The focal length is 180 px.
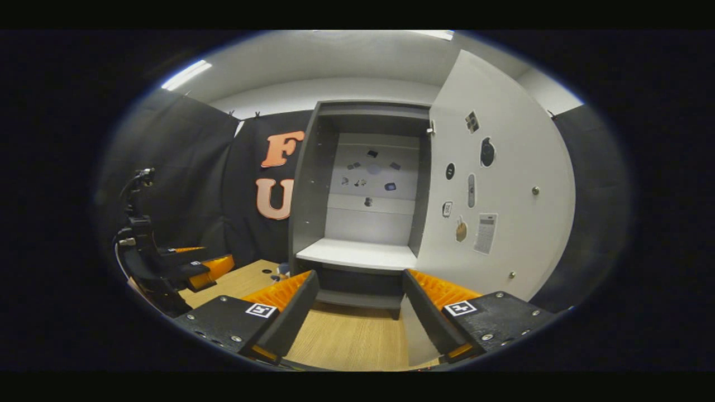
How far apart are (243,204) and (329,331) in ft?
3.388

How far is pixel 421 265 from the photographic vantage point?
0.437m

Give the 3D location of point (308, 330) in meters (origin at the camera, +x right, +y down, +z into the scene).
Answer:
(-0.163, 0.461, 0.424)

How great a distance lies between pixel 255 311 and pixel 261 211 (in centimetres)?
112.3

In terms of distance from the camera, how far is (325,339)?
15.47 inches

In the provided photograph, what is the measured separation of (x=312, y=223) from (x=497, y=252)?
611 mm

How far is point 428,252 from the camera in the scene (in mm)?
406

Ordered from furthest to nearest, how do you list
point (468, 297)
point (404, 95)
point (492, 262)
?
point (404, 95), point (492, 262), point (468, 297)

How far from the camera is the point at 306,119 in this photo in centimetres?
103.3

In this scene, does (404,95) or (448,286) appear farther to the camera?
(404,95)

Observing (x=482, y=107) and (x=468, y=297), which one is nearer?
(x=468, y=297)

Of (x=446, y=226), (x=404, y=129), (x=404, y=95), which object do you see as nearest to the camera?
(x=446, y=226)

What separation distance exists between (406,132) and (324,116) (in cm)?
37.2

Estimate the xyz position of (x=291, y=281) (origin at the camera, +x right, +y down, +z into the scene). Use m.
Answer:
(-0.051, 0.066, 0.120)

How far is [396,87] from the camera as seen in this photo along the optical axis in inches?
47.34

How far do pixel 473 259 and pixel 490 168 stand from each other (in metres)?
0.141

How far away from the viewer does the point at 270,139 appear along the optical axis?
3.401 ft

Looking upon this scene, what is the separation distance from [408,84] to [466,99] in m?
1.419

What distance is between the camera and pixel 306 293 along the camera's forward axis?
111mm

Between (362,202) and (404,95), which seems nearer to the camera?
(362,202)

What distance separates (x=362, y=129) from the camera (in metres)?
0.741

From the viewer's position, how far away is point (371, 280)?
30.81 inches

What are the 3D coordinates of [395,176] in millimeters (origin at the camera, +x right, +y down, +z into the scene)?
(172, -153, 793)
